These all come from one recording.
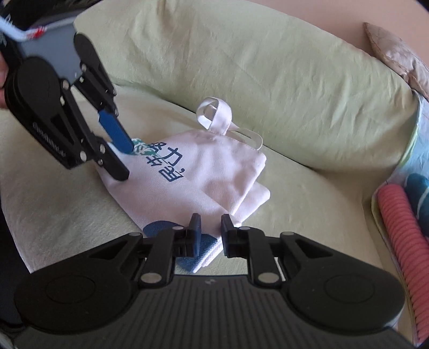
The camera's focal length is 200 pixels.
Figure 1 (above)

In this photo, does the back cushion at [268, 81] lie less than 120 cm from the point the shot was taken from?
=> Yes
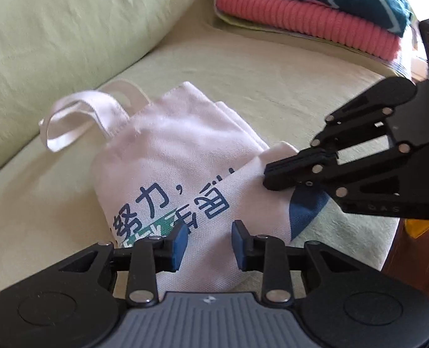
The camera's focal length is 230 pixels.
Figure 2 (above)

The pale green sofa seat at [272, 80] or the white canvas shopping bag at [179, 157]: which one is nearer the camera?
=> The white canvas shopping bag
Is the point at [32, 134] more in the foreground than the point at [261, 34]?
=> Yes
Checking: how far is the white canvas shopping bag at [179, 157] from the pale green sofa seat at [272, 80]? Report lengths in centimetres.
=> 23.7 cm
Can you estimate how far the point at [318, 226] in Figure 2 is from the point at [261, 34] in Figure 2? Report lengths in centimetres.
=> 53.8 cm
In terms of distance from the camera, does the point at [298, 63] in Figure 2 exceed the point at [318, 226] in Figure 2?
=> Yes
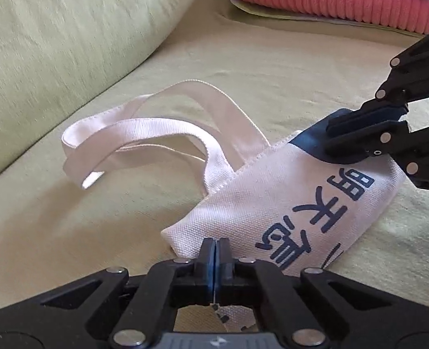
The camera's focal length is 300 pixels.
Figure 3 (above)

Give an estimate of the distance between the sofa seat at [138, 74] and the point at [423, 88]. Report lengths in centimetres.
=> 45.7 cm
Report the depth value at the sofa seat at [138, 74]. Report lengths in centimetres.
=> 50.5 cm
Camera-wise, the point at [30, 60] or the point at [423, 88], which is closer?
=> The point at [423, 88]
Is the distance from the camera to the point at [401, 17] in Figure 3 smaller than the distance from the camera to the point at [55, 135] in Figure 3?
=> No
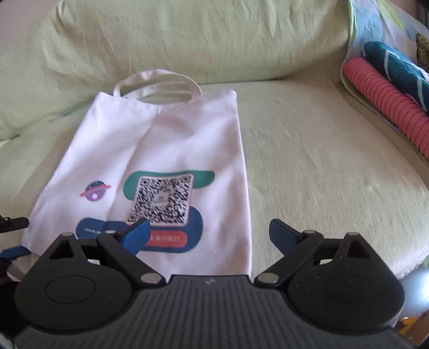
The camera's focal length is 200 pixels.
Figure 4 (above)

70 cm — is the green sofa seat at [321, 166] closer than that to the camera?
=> Yes
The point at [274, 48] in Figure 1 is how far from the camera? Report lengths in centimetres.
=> 51.1 cm
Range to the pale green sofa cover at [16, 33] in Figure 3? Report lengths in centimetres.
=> 32.3 cm
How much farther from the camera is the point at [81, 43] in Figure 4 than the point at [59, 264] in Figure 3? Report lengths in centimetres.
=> 20.6 cm
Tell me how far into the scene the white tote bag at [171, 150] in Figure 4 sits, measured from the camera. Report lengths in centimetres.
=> 31.5 cm
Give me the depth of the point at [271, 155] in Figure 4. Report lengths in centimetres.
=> 32.4 cm
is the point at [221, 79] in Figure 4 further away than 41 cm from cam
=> Yes
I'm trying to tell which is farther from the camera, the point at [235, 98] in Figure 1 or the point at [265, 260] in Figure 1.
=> The point at [235, 98] in Figure 1
